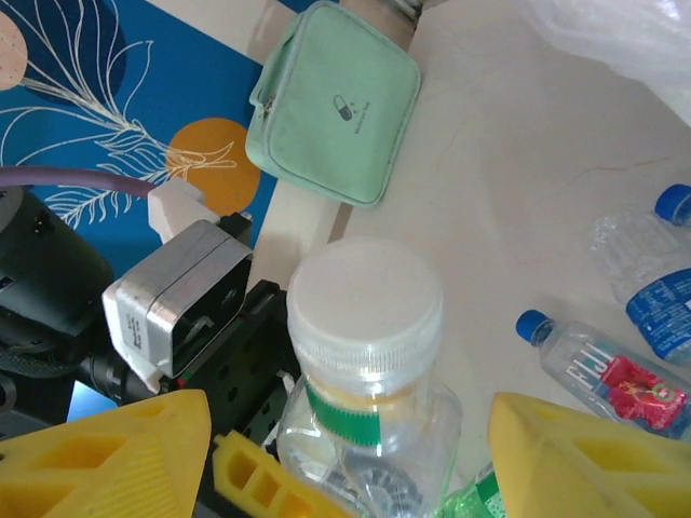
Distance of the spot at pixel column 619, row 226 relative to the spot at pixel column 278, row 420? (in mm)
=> 309mm
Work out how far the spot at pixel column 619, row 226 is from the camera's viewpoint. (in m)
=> 0.345m
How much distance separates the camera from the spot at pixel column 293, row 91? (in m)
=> 0.588m
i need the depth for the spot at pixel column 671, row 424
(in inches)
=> 11.6in
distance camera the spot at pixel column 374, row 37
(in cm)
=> 63.5cm
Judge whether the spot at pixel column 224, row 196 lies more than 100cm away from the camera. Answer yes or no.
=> no
